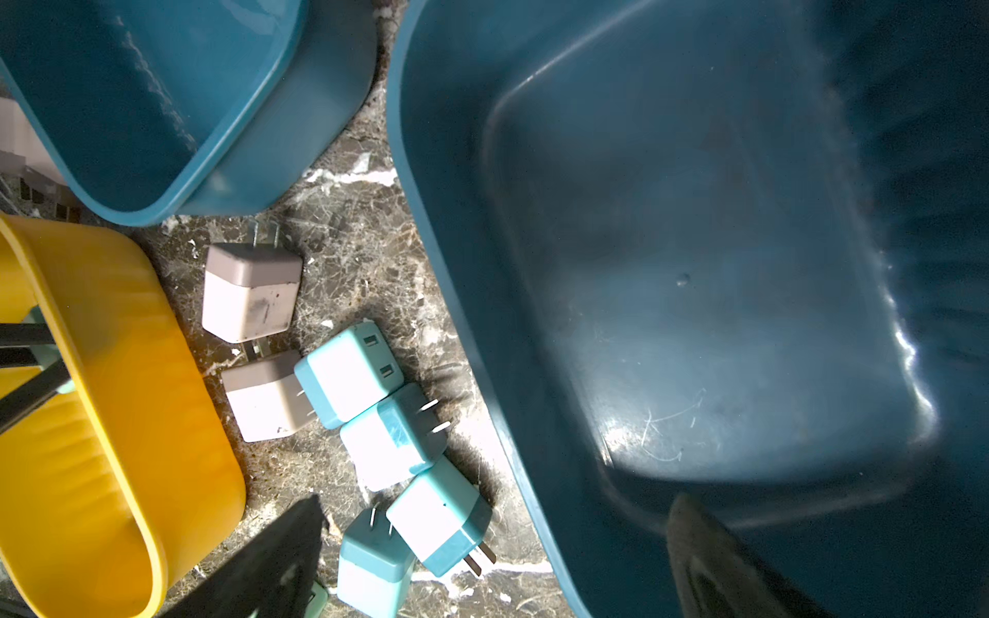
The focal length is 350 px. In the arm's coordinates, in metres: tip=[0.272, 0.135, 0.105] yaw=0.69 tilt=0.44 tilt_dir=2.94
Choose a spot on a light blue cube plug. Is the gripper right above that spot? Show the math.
Light blue cube plug: pixel (348, 374)
Where the gripper would land: (513, 462)
Offset right in the image ≈ -0.100 m
Offset up in the image ≈ 0.008 m
Image right, in the arm's axes = (cos(yaw), sin(yaw)) = (cos(0.69), sin(0.69)) = (0.771, 0.637)
Image up, in the arm's axes = (-sin(yaw), cos(yaw)) = (-0.637, 0.771)
Move = offset right * image right + offset up * image up = -0.100 * (0.771, 0.637) + 0.008 * (-0.637, 0.771) = (-0.082, -0.058) m
Target = tip + move = (0.272, 0.135) + (-0.082, -0.058) = (0.190, 0.077) m
Distance to move = sqrt((-0.082)^2 + (-0.058)^2) = 0.100 m
Lined up (within 0.02 m)? 0.100 >= 0.02, so no
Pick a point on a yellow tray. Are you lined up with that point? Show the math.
Yellow tray: pixel (121, 481)
Where the gripper would land: (513, 462)
Offset right in the image ≈ -0.212 m
Offset up in the image ≈ -0.045 m
Image right, in the arm's axes = (cos(yaw), sin(yaw)) = (cos(0.69), sin(0.69)) = (0.771, 0.637)
Image up, in the arm's axes = (-sin(yaw), cos(yaw)) = (-0.637, 0.771)
Move = offset right * image right + offset up * image up = -0.212 * (0.771, 0.637) + (-0.045) * (-0.637, 0.771) = (-0.135, -0.170) m
Target = tip + move = (0.272, 0.135) + (-0.135, -0.170) = (0.137, -0.035) m
Distance to move = sqrt((-0.135)^2 + (-0.170)^2) = 0.217 m
Lined up (within 0.02 m)? 0.217 >= 0.02, so no
